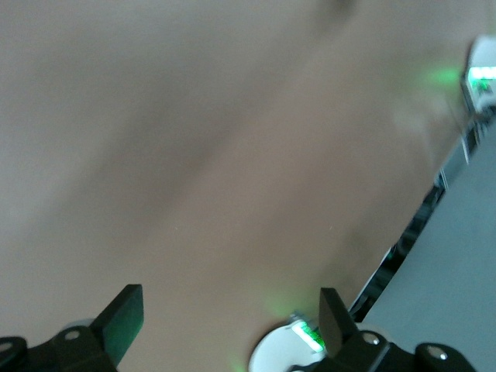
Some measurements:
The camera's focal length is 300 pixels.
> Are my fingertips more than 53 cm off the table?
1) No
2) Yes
1
